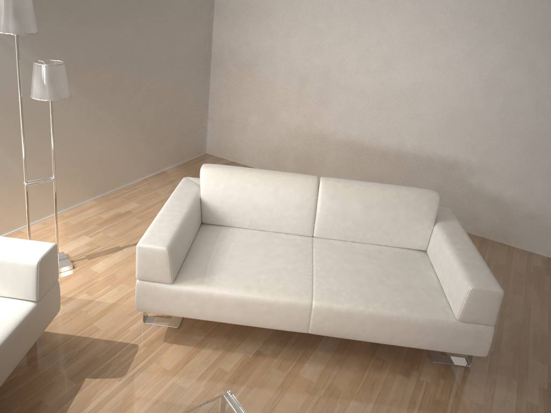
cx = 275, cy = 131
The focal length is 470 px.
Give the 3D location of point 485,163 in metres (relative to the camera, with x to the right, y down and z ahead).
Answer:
(1.69, 0.26, 3.80)

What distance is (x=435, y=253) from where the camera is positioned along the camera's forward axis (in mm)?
2697

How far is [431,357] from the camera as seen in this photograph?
100 inches

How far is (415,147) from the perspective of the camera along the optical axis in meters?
4.05

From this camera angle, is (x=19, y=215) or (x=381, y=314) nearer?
(x=381, y=314)

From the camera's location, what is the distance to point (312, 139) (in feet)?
14.8

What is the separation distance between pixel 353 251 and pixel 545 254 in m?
1.97

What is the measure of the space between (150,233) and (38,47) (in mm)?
1654

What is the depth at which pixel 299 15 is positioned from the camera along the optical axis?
14.2 feet

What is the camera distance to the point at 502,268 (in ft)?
11.5

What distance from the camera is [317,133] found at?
449 centimetres

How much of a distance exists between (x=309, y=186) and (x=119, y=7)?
2115mm

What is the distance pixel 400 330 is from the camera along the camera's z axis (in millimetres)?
2296

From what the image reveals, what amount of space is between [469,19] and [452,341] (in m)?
2.40

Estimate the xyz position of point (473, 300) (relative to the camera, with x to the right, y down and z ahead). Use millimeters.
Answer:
(935, 801, 2223)

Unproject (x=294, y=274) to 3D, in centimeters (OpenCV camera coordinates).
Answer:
(10, 75, 247)

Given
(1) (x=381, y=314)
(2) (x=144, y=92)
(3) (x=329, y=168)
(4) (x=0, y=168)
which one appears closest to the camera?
(1) (x=381, y=314)

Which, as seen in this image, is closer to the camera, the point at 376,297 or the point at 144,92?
the point at 376,297

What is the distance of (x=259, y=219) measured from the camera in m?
2.86

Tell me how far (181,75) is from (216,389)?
9.80 ft

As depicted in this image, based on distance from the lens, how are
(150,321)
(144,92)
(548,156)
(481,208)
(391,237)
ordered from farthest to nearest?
(144,92), (481,208), (548,156), (391,237), (150,321)

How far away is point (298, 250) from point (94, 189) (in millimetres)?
2034

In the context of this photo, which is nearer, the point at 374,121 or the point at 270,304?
the point at 270,304
